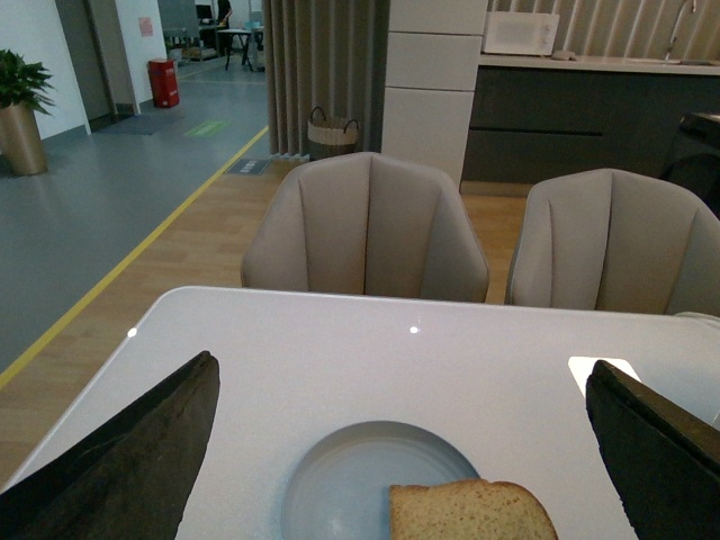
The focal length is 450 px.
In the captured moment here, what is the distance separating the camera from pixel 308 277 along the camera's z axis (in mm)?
933

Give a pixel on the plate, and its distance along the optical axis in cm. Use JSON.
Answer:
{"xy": [349, 483], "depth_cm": 45.5}

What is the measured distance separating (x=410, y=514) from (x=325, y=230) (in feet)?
1.968

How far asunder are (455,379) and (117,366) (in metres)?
0.465

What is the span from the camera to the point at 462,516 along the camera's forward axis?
390mm

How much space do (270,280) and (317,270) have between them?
0.109 m

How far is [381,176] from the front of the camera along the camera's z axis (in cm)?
89.6

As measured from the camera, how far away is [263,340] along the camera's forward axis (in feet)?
2.222

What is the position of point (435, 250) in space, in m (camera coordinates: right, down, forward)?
(0.152, -0.052, 0.895)

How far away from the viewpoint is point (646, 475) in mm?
80

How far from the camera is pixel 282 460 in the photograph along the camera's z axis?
0.481m

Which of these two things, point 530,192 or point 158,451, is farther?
point 530,192

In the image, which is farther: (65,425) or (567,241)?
(567,241)

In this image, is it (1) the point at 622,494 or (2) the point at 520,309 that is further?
(2) the point at 520,309

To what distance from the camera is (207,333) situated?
2.256 ft

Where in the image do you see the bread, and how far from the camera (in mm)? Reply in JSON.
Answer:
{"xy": [474, 512], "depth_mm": 392}

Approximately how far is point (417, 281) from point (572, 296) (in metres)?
0.305

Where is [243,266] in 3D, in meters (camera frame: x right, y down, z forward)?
(-0.223, -0.020, 0.864)

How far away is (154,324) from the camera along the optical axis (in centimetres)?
70.4
